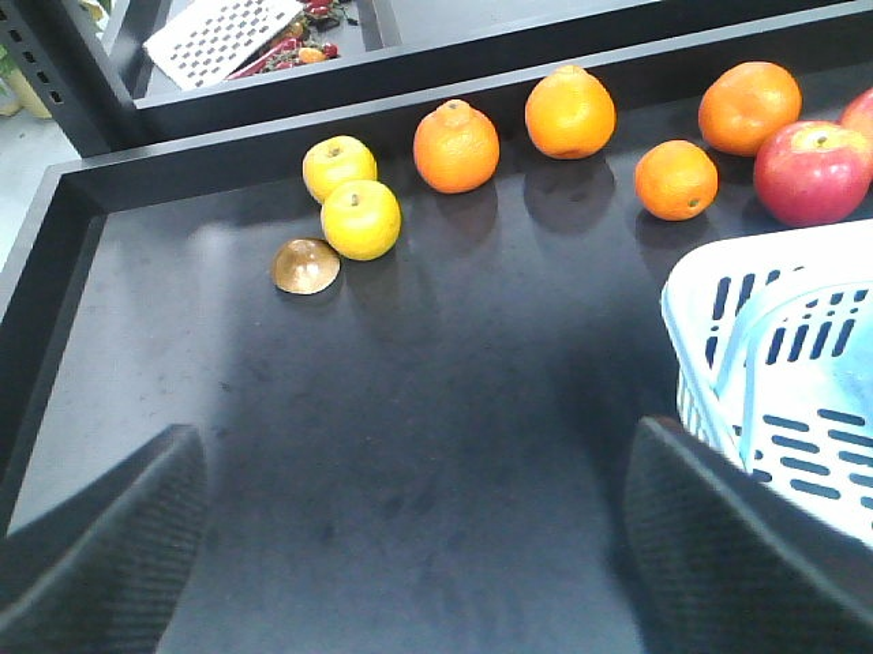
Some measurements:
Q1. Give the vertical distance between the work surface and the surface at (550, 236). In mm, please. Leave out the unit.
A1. 0

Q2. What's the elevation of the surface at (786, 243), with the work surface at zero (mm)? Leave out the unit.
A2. 153

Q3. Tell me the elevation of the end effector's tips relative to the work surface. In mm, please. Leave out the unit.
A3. 386

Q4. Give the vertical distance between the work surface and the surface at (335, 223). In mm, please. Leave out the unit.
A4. 57

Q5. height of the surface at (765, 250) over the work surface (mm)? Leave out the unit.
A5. 149

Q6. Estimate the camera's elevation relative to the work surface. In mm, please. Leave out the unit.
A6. 496

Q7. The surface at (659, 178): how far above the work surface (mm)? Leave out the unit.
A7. 56

